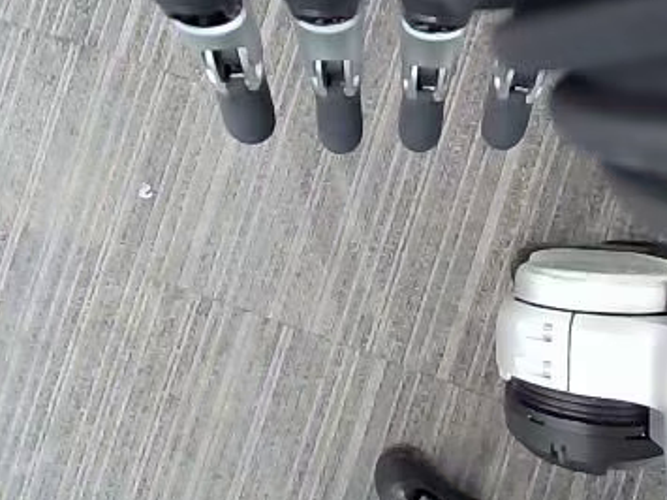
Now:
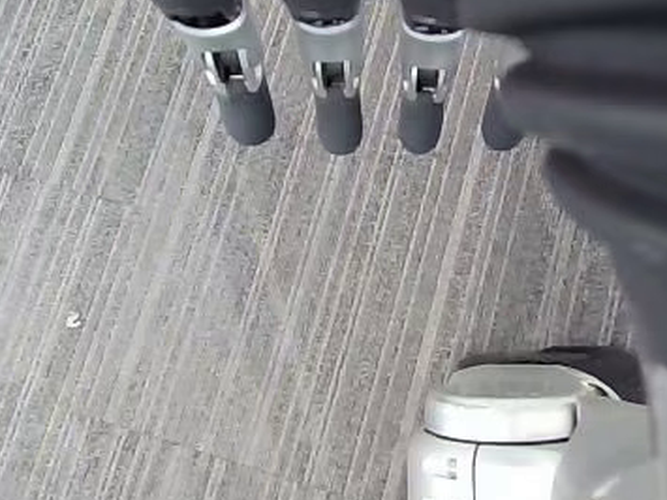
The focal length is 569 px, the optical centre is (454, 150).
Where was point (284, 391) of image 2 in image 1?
[348, 269]
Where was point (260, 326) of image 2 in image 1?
[325, 206]
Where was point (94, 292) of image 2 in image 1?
[165, 165]
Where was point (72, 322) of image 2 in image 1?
[144, 193]
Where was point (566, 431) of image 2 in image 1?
[662, 306]
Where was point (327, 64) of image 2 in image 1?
on the gripper
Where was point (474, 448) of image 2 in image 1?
[570, 315]
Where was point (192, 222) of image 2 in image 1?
hidden
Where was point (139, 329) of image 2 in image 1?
[209, 203]
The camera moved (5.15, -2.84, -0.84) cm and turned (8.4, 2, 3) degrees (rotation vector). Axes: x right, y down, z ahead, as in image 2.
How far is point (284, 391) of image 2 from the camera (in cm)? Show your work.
In image 1: (348, 269)
Lens distortion: small
With the camera's turn undone = (348, 269) rotated by (-8.4, -2, -3) degrees = (331, 367)
Disparity in x = 331 − 284 = 47 px
Pixels from centre = 331 − 454 = -123 px
Depth = (focal length × move right − pixels from centre × move ahead) / disparity = (569 × 5.15 − (-123) × (-0.84)) / 47 = (2930.35 − 103.32) / 47 = 2827.03 / 47 = 60.1 cm
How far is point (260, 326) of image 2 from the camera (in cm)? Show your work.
In image 1: (325, 206)
Lens distortion: small
With the camera's turn undone = (325, 206) rotated by (-8.4, -2, -3) degrees = (306, 300)
Disparity in x = 306 − 260 = 46 px
Pixels from centre = 306 − 454 = -148 px
Depth = (focal length × move right − pixels from centre × move ahead) / disparity = (569 × 5.15 − (-148) × (-0.84)) / 46 = (2930.35 − 124.32) / 46 = 2806.03 / 46 = 61.0 cm
